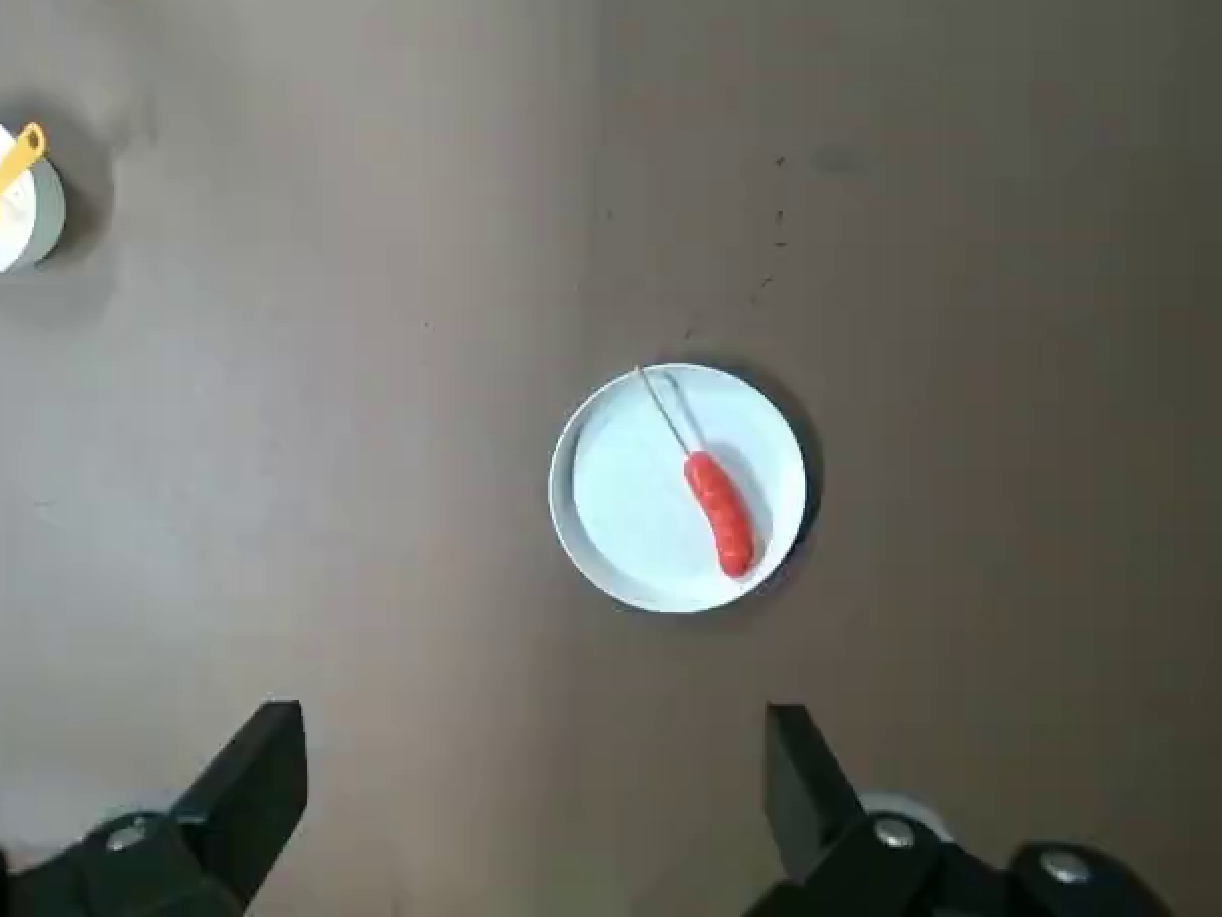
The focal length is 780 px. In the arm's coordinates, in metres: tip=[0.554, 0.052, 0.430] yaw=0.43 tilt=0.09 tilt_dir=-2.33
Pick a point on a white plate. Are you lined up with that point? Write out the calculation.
White plate: pixel (631, 524)
Where the gripper would land: (620, 428)
Gap right in the picture: about 0.008 m
Gap up in the picture: about -0.072 m
Picture right, in the arm's axes = (cos(yaw), sin(yaw)) = (cos(0.43), sin(0.43)) = (0.909, 0.417)
Picture up, in the arm's axes = (-sin(yaw), cos(yaw)) = (-0.417, 0.909)
Move = gap right * picture right + gap up * picture up = 0.008 * (0.909, 0.417) + (-0.072) * (-0.417, 0.909) = (0.037, -0.062) m
Target = tip + move = (0.554, 0.052) + (0.037, -0.062) = (0.591, -0.010) m
Distance to move = sqrt(0.037^2 + (-0.062)^2) = 0.072 m
Lined up (within 0.02 m)? 0.072 >= 0.02, so no
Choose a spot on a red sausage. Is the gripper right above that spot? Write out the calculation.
Red sausage: pixel (711, 484)
Where the gripper would land: (620, 428)
Gap right in the picture: about 0.064 m
Gap up in the picture: about -0.035 m
Picture right, in the arm's axes = (cos(yaw), sin(yaw)) = (cos(0.43), sin(0.43)) = (0.909, 0.417)
Picture up, in the arm's axes = (-sin(yaw), cos(yaw)) = (-0.417, 0.909)
Move = gap right * picture right + gap up * picture up = 0.064 * (0.909, 0.417) + (-0.035) * (-0.417, 0.909) = (0.073, -0.005) m
Target = tip + move = (0.554, 0.052) + (0.073, -0.005) = (0.627, 0.047) m
Distance to move = sqrt(0.073^2 + (-0.005)^2) = 0.073 m
Lined up (within 0.02 m)? 0.073 >= 0.02, so no
